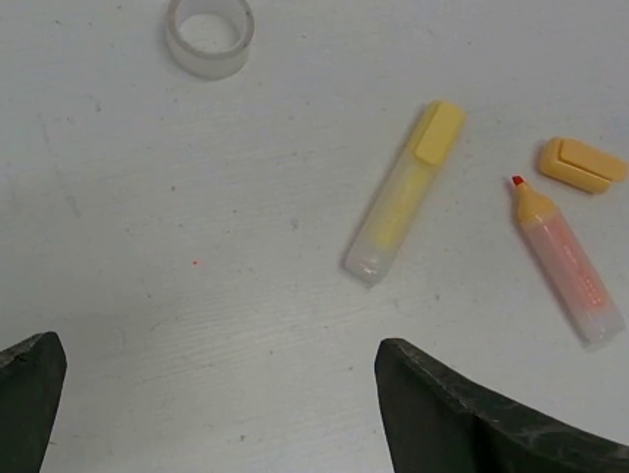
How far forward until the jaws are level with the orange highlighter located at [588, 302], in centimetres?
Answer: I'd say 11.3 cm.
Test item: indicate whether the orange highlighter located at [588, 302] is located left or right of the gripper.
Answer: For the orange highlighter located at [588, 302], it's right.
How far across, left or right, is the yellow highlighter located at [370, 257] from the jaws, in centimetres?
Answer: About 7.7 cm to the right, I think.
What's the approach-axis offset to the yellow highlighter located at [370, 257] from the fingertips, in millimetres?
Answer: Something like 128 mm.
